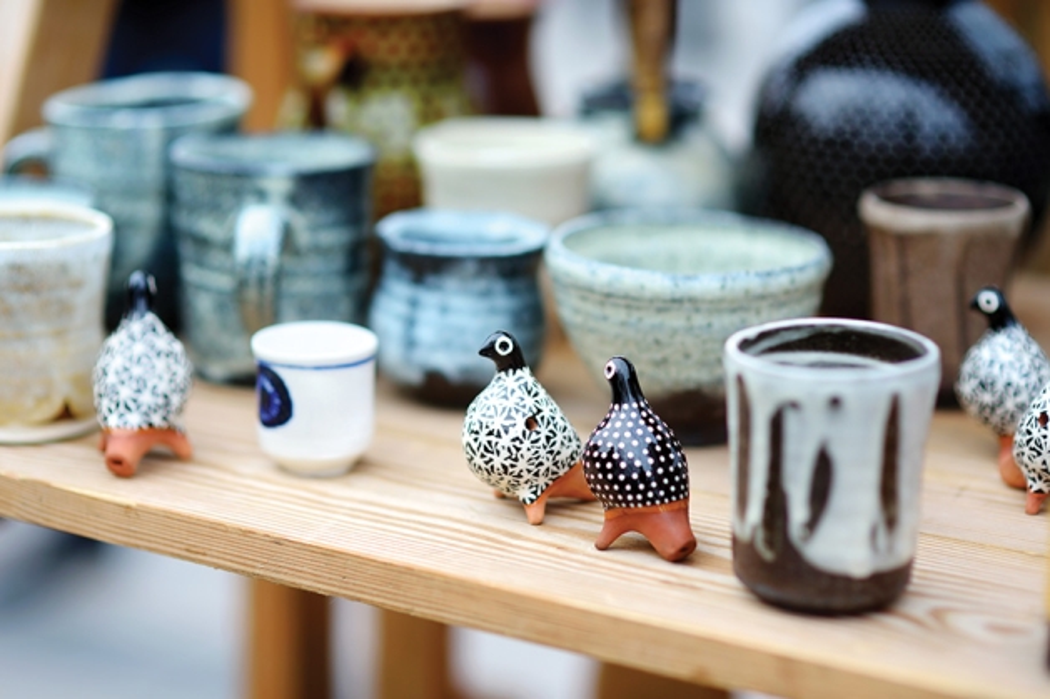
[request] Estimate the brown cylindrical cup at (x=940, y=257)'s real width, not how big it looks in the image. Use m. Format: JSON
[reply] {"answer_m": 0.065}
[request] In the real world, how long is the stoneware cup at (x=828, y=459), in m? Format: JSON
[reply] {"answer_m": 0.105}
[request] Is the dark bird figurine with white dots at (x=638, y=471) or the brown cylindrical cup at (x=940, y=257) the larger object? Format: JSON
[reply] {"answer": "brown cylindrical cup"}
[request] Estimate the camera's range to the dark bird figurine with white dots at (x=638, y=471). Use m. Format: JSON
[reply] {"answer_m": 0.727}
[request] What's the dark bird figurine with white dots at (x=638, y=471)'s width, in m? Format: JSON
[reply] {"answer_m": 0.039}
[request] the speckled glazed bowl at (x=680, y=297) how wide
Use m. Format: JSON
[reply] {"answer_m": 0.114}
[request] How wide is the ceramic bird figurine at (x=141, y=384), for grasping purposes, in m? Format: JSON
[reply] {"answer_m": 0.041}
